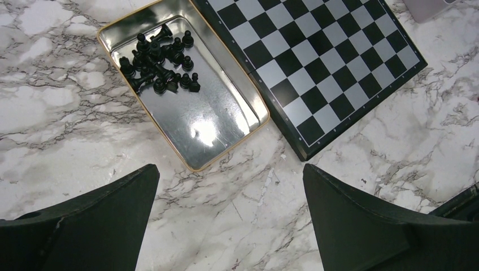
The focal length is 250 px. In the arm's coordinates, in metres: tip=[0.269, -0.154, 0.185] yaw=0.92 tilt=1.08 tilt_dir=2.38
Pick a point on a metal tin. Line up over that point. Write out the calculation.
Metal tin: at (205, 119)
Spot straight below the gripper: (206, 178)
Error right in the picture ≈ -0.004 m
Error up in the picture ≈ 0.076 m
Picture right, in the arm's axes = (cos(yaw), sin(yaw)) = (cos(0.92), sin(0.92)) = (0.606, 0.796)
Picture up, in the arm's axes = (-sin(yaw), cos(yaw)) = (-0.796, 0.606)
Move = error right * picture right + error up * picture up = -0.004 * (0.606, 0.796) + 0.076 * (-0.796, 0.606) = (-0.063, 0.043) m
New position = tip + move = (0.269, -0.154) + (-0.063, 0.043) = (0.206, -0.111) m
Length of the move = sqrt((-0.063)^2 + 0.043^2) = 0.076 m
Lined up to begin with (within 0.02 m)? 0.076 >= 0.02, so no
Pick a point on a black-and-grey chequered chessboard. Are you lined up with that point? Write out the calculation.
Black-and-grey chequered chessboard: at (326, 53)
Spot straight below the gripper: (206, 178)
Error right in the picture ≈ 0.170 m
Error up in the picture ≈ 0.182 m
Picture right, in the arm's axes = (cos(yaw), sin(yaw)) = (cos(0.92), sin(0.92)) = (0.606, 0.796)
Picture up, in the arm's axes = (-sin(yaw), cos(yaw)) = (-0.796, 0.606)
Move = error right * picture right + error up * picture up = 0.170 * (0.606, 0.796) + 0.182 * (-0.796, 0.606) = (-0.042, 0.246) m
New position = tip + move = (0.269, -0.154) + (-0.042, 0.246) = (0.227, 0.092) m
Length of the move = sqrt((-0.042)^2 + 0.246^2) = 0.250 m
Lined up (within 0.02 m)? 0.250 >= 0.02, so no
